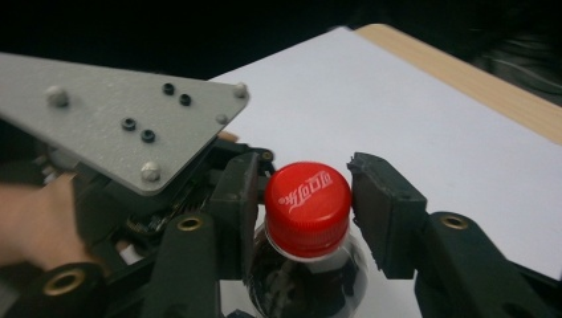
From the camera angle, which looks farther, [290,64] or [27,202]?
[290,64]

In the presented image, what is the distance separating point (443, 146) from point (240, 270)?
343 mm

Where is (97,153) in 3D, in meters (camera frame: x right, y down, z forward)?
(-0.055, -0.002, 0.087)

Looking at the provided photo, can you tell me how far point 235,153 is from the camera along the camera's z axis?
16.7 centimetres

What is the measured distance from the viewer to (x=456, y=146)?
0.344 m

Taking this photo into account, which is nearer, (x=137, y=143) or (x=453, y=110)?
(x=137, y=143)

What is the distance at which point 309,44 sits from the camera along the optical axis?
1.764ft

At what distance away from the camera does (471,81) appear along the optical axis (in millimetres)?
444

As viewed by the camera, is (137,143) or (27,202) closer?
(137,143)

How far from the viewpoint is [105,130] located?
0.090 m

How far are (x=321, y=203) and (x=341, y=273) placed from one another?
0.132ft

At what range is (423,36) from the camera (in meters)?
1.372

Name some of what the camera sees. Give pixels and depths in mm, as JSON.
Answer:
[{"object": "red cap", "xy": [308, 204], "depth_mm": 109}]

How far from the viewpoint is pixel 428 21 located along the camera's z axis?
1314 mm

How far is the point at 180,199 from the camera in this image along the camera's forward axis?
0.456 ft

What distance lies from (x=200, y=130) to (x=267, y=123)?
0.307 meters

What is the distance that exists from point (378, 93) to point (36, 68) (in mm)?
407

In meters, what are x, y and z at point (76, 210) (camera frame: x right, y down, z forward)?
(-0.087, 0.022, 0.122)
